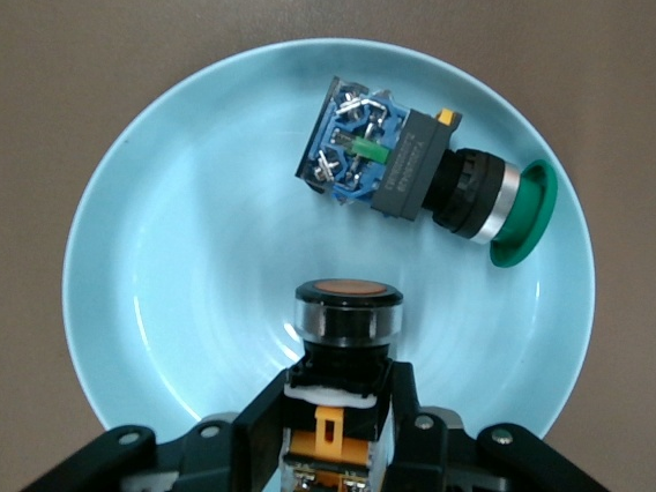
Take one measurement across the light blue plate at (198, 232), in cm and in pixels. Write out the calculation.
True size: about 17.5 cm
Opposite edges: (68, 242), (587, 234)
Size in the image = sqrt((587 - 68)^2 + (242 - 234)^2) = 519 px
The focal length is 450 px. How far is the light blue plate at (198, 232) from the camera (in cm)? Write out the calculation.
Distance = focal length * true size / size in the image = 450 * 17.5 / 519 = 15.2 cm
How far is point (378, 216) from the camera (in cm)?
17.0
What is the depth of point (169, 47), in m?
0.157
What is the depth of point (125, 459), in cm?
9.9
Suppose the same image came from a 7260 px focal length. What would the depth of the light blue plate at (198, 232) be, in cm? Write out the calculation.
Distance = focal length * true size / size in the image = 7260 * 17.5 / 519 = 244.8 cm
